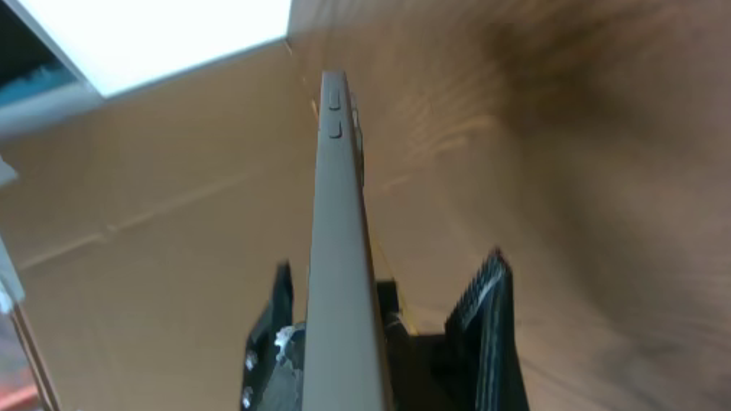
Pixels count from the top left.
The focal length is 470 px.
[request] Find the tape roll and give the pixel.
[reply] The camera can't see the tape roll from here.
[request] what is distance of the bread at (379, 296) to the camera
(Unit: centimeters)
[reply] I can't tell, because I don't see any bread.
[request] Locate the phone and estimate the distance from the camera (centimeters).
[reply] (341, 263), 8.3 cm
